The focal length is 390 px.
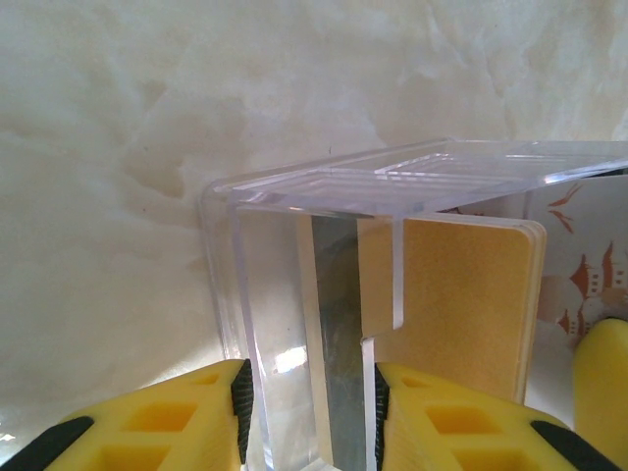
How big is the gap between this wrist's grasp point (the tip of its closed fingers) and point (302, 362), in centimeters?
3.0

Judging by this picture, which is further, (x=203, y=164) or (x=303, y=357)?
(x=303, y=357)

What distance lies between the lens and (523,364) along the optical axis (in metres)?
0.079

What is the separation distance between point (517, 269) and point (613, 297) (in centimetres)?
3.4

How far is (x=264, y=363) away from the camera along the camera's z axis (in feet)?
0.375

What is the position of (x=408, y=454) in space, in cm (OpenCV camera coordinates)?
(1.6, 3.5, 6.2)

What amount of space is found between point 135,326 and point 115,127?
0.045 m

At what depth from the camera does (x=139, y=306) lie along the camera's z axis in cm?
8.9

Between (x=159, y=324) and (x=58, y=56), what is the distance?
6.0 cm

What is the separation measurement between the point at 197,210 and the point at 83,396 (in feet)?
0.163

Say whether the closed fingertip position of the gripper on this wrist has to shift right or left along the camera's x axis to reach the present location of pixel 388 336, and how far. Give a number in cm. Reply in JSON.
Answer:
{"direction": "right", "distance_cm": 2.0}

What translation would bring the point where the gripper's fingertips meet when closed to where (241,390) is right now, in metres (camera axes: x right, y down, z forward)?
(-0.015, -0.001, -0.010)

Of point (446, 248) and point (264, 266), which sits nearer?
point (446, 248)

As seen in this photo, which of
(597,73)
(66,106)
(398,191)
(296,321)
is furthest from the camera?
(597,73)

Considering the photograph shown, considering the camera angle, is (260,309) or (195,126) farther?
(260,309)

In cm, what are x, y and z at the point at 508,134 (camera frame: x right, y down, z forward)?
(8.6, -4.4, 16.3)

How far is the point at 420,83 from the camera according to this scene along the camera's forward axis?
0.126 m

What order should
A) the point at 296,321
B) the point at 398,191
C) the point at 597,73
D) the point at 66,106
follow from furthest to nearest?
the point at 597,73 > the point at 296,321 > the point at 398,191 > the point at 66,106

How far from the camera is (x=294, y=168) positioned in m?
0.105

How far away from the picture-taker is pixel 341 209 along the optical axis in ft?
0.310

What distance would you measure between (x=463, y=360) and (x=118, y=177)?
8.5 centimetres

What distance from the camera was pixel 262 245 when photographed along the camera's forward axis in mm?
105

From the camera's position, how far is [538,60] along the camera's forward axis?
6.42 inches

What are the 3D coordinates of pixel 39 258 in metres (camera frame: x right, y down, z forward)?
(-0.053, 0.004, 0.076)

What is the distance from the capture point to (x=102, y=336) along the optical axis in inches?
3.39

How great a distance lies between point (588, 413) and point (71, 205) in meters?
0.117

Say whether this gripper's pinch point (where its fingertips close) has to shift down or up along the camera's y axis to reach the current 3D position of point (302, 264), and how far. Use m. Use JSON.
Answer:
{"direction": "up", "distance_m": 0.027}
